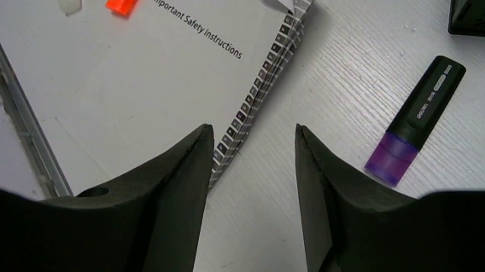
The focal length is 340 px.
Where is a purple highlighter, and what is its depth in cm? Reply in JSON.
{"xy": [410, 129], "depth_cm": 24.5}
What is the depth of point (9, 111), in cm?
36.4
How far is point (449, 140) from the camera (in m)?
0.25
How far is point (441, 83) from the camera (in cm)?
24.9
